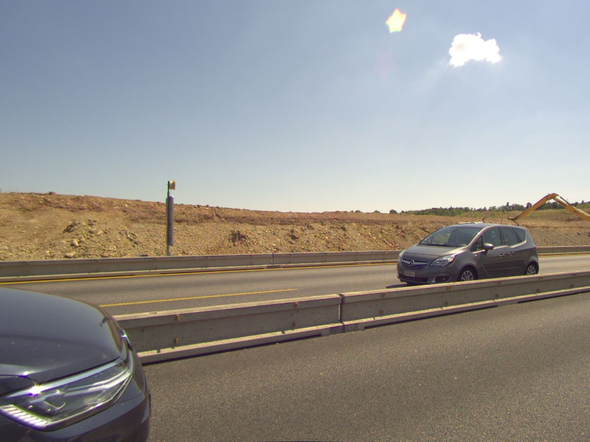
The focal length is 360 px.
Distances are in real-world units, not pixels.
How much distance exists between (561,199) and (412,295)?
74520 mm

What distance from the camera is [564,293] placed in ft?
26.2

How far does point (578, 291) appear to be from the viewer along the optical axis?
823 cm

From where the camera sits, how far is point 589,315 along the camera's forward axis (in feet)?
19.4

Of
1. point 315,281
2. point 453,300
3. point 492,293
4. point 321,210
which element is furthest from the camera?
point 321,210

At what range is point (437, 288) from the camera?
6141 mm

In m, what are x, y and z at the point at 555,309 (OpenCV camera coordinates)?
(4.72, 1.54, 6.46)

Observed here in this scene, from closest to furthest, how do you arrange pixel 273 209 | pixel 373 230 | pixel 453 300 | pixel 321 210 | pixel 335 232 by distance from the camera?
pixel 453 300 < pixel 335 232 < pixel 373 230 < pixel 273 209 < pixel 321 210

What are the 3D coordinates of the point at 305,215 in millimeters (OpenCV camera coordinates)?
(1380, -679, 46591)

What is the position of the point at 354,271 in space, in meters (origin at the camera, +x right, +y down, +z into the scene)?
(1.87, 1.52, 11.29)

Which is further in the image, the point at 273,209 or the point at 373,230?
the point at 273,209

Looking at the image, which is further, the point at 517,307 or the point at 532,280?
the point at 532,280

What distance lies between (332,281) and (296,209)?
126 ft

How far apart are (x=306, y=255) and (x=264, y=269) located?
2172mm

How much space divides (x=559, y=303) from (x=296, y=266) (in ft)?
24.3

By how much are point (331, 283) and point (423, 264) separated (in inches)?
90.6

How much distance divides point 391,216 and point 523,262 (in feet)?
151

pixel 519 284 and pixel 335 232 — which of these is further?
pixel 335 232

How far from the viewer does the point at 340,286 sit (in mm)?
8605

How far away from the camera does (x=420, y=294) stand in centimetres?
600

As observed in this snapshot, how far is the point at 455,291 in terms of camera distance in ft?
21.1

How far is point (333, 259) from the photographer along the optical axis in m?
13.8

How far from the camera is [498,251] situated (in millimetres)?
8765
